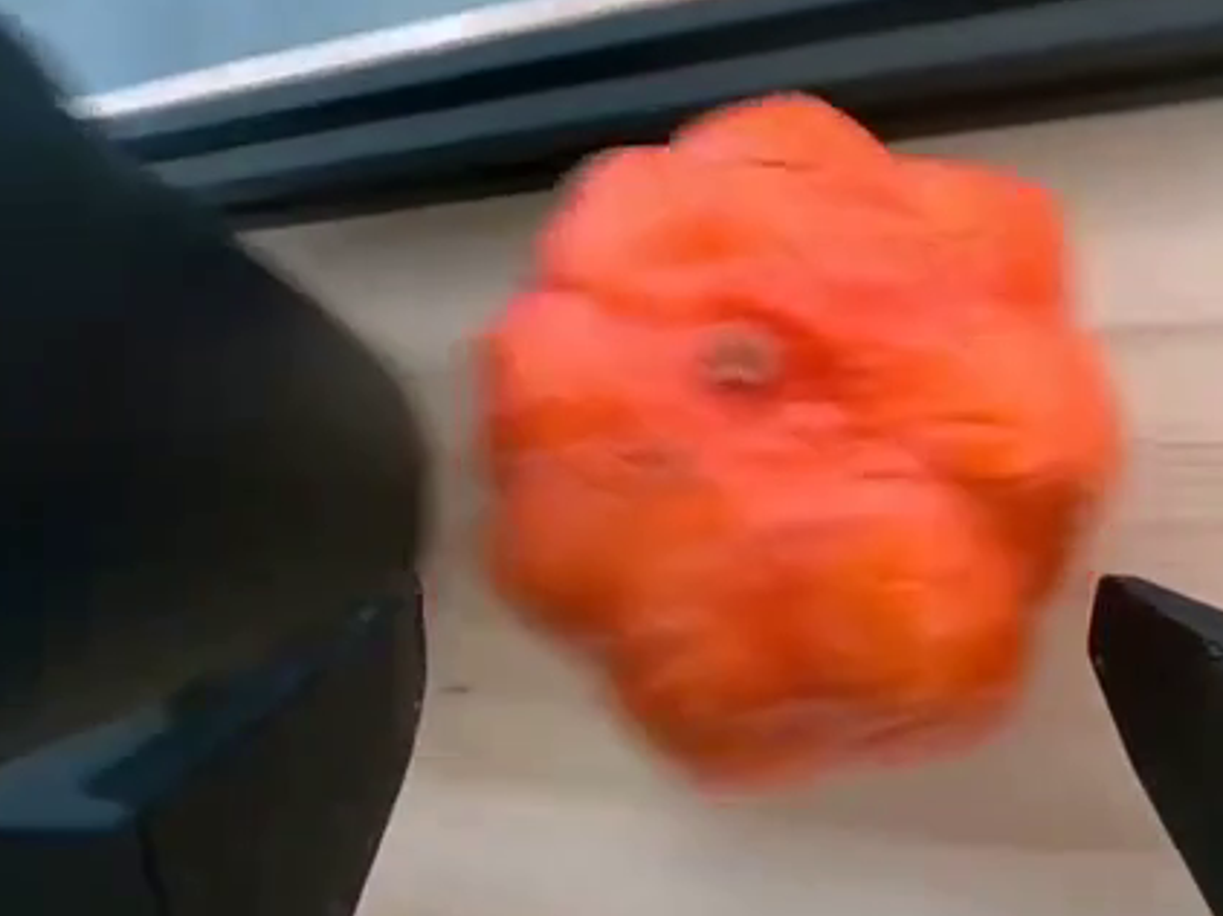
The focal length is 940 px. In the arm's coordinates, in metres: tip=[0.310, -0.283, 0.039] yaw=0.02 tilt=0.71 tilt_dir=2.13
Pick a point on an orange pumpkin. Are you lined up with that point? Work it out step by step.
Orange pumpkin: at (781, 444)
Where the gripper would land if lowered vertically: (774, 609)
Gap right in the picture ≈ 0.007 m
Gap up in the picture ≈ 0.015 m
Picture right, in the arm's axes = (cos(yaw), sin(yaw)) = (cos(0.02), sin(0.02)) = (1.000, 0.020)
Picture up, in the arm's axes = (-sin(yaw), cos(yaw)) = (-0.020, 1.000)
Move = gap right * picture right + gap up * picture up = 0.007 * (1.000, 0.020) + 0.015 * (-0.020, 1.000) = (0.007, 0.015) m
Goal = tip + move = (0.310, -0.283) + (0.007, 0.015) = (0.317, -0.268) m
Distance to move = sqrt(0.007^2 + 0.015^2) = 0.017 m
Lined up (within 0.02 m)? 0.017 < 0.02, so yes
